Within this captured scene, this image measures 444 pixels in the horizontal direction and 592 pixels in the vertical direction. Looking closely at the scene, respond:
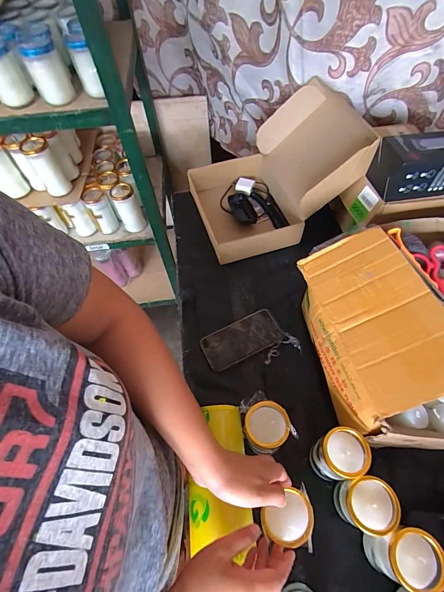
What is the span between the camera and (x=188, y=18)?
862 mm

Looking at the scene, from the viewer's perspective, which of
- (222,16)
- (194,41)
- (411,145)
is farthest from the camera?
(194,41)

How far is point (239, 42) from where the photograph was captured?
796mm

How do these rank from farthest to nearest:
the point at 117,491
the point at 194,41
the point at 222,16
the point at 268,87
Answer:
the point at 194,41 > the point at 268,87 > the point at 222,16 > the point at 117,491

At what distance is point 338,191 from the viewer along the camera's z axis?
653mm

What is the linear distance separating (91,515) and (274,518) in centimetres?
28.3

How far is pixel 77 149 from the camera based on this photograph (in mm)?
980

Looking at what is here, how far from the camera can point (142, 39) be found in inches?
36.89

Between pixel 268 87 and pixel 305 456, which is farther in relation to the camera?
pixel 268 87

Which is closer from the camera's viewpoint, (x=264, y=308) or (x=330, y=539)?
(x=330, y=539)

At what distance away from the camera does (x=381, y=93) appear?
75.8 centimetres

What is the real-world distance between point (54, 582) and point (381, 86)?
99.3cm

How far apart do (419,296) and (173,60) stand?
1028mm

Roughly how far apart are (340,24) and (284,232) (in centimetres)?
42.9

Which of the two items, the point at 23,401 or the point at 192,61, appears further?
the point at 192,61

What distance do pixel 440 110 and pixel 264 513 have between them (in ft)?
2.942

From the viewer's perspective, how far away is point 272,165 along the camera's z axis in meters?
0.845

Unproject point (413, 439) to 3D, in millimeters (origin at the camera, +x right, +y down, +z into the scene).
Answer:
(250, 186, 393)

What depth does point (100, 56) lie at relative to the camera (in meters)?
0.579

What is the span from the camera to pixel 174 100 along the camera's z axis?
3.487 feet

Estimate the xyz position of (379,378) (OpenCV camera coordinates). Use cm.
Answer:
(21.8, 11.4, 42.0)

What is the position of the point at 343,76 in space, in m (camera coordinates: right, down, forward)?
(0.286, -0.512, 0.722)

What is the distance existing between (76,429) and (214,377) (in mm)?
426
